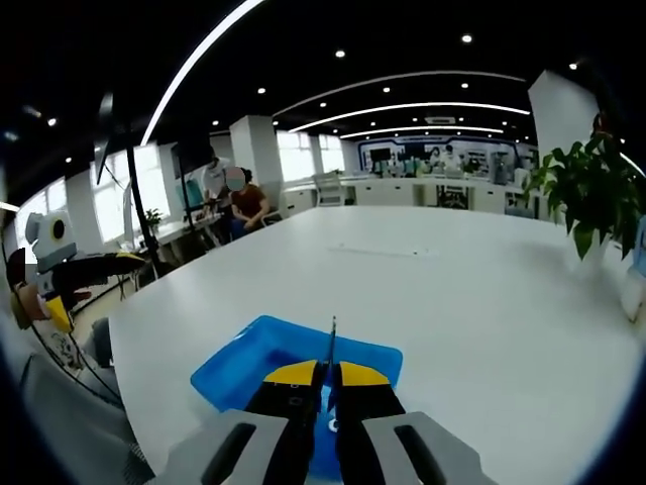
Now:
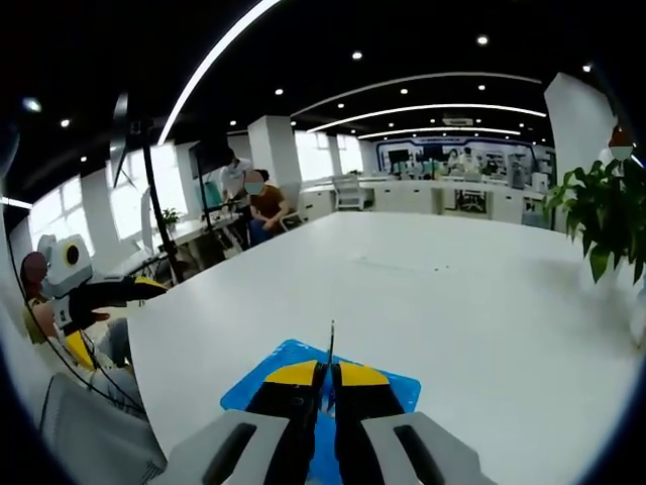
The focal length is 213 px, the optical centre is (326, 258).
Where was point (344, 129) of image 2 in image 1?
[326, 129]
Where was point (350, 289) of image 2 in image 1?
[332, 273]
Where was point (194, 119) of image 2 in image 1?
[176, 120]
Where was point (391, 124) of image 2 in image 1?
[373, 123]
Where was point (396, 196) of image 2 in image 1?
[377, 193]
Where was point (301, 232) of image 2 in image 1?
[283, 225]
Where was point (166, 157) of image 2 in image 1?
[148, 158]
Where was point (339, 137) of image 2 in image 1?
[321, 137]
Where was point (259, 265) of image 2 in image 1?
[241, 256]
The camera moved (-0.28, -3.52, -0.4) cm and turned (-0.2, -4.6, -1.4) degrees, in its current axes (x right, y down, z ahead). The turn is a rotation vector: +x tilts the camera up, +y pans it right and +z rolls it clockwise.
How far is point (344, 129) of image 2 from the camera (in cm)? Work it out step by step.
In image 1: (326, 129)
Lens distortion: too large to triangulate
Depth by eye ≈ 526.3 cm
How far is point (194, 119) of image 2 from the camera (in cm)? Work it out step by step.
In image 1: (176, 120)
Lens distortion: too large to triangulate
Depth by eye ≈ 272.5 cm
